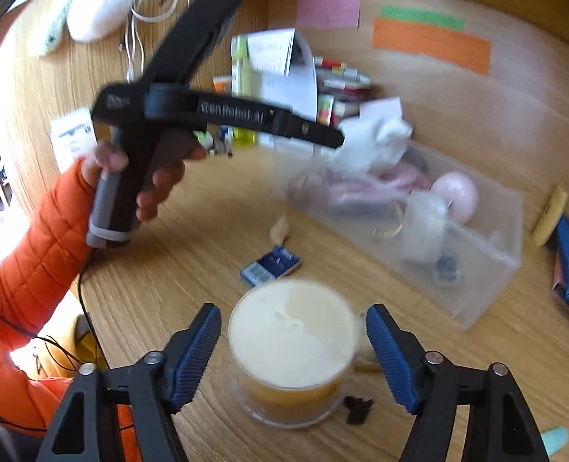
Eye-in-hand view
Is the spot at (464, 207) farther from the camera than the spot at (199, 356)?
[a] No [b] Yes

[b]

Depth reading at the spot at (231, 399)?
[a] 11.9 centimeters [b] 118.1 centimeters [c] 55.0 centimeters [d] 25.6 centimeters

[a]

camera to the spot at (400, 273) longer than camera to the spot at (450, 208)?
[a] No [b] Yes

[a]

